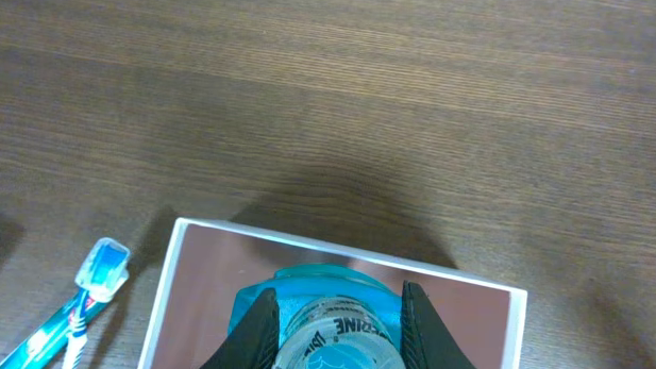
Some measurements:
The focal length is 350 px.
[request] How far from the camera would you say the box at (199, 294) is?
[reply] 257 mm or so.
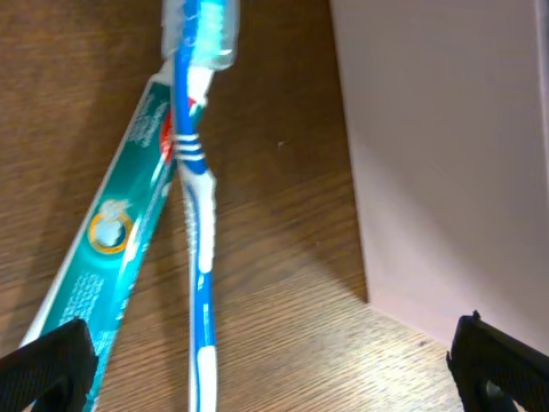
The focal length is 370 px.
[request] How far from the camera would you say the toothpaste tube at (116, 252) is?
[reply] 129 mm or so.
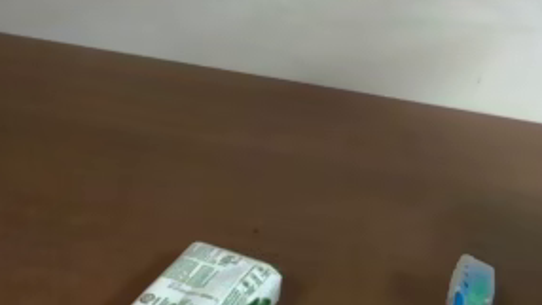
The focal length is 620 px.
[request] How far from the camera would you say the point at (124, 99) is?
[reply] 548 mm or so.
